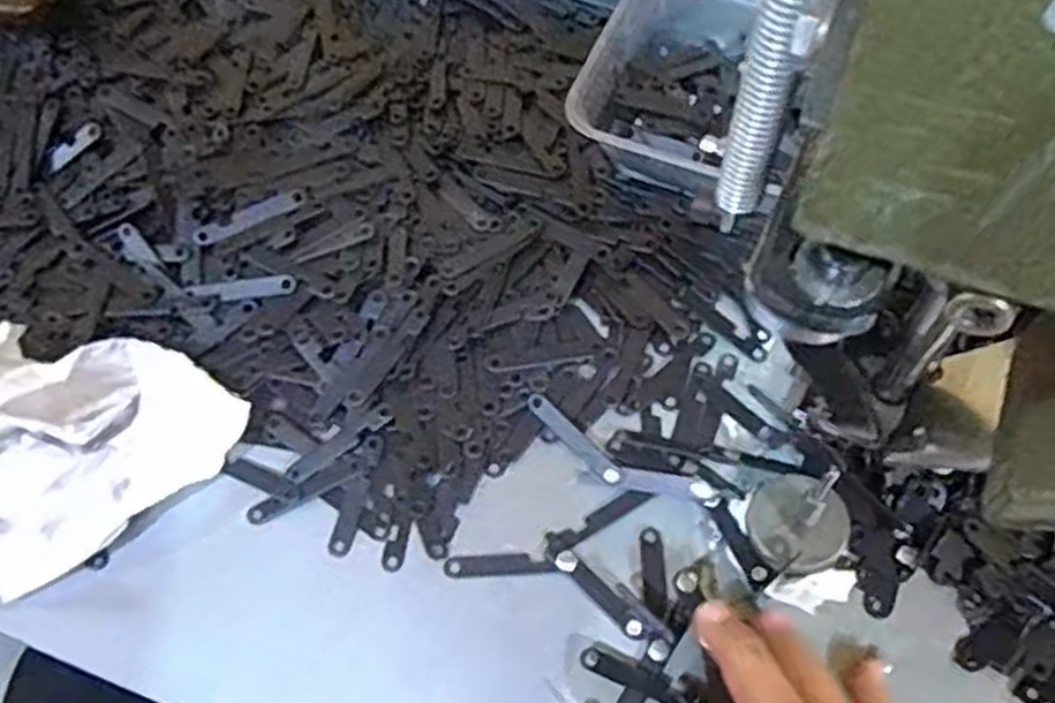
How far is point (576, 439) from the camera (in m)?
0.379
